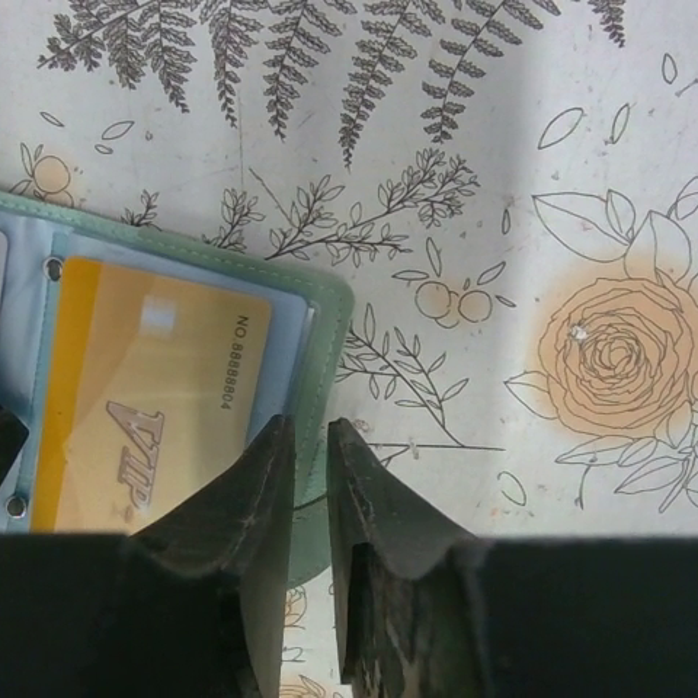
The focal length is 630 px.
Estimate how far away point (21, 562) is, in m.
0.033
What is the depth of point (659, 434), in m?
0.158
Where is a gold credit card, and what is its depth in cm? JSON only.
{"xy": [159, 335], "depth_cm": 16.0}
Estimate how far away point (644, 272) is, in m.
0.151
